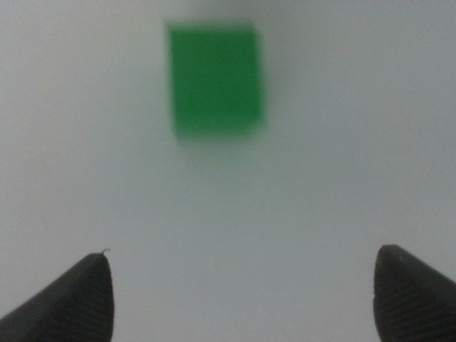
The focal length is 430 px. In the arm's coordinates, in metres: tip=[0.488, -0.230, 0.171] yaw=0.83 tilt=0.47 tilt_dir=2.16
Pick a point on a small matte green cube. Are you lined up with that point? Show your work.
Small matte green cube: at (213, 51)
Spot straight below the gripper: (211, 237)
Error right in the image ≈ 0.002 m
Error up in the image ≈ 0.102 m
Image right, in the arm's axes = (cos(yaw), sin(yaw)) = (cos(0.83), sin(0.83)) = (0.675, 0.738)
Image up, in the arm's axes = (-sin(yaw), cos(yaw)) = (-0.738, 0.675)
Move = error right · image right + error up · image up = 0.002 · (0.675, 0.738) + 0.102 · (-0.738, 0.675) = (-0.074, 0.070) m
Goal = tip + move = (0.488, -0.230) + (-0.074, 0.070) = (0.414, -0.160) m
Length of the move = √((-0.074)² + 0.070²) = 0.102 m
Lined up (within 0.02 m)? 0.102 ≥ 0.02, so no
